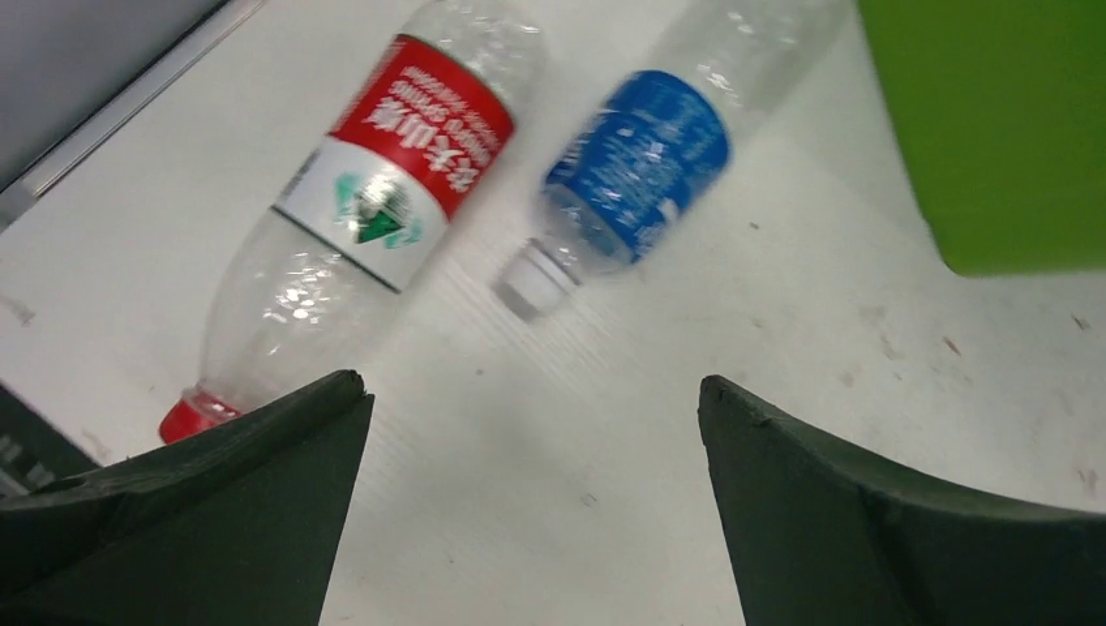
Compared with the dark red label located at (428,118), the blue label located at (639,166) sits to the right in the photo.
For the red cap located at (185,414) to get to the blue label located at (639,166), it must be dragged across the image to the right.
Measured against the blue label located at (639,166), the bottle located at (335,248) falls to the left in the image.
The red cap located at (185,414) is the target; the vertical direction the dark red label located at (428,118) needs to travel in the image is down.
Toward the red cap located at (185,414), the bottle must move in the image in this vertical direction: down.
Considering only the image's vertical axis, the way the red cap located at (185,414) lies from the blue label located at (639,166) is down.
